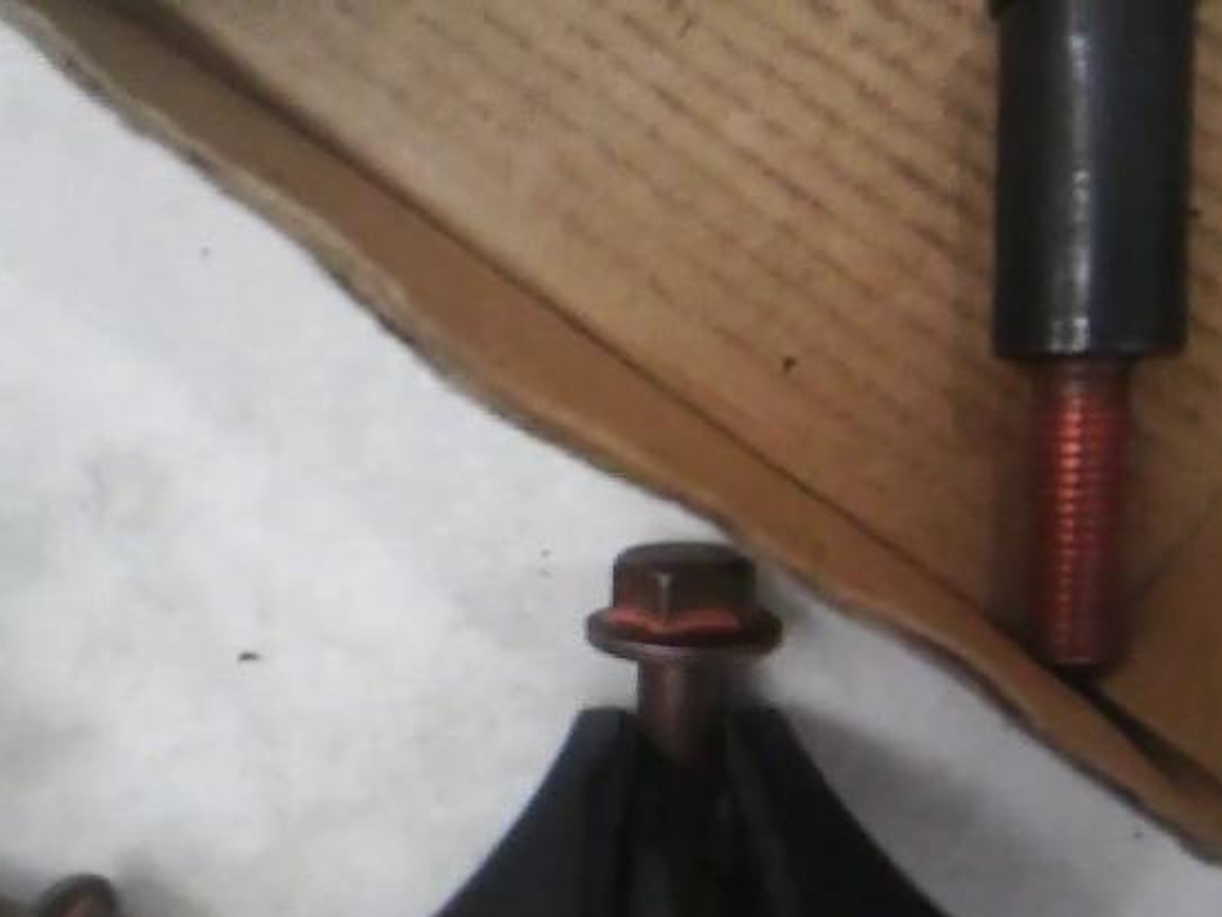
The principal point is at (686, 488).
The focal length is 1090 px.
Relative to the camera, what is the 3D location of the threaded shaft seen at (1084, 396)? Give three values in centimeters along the axes x right, y down, z forward.
(4.0, -0.9, 10.8)
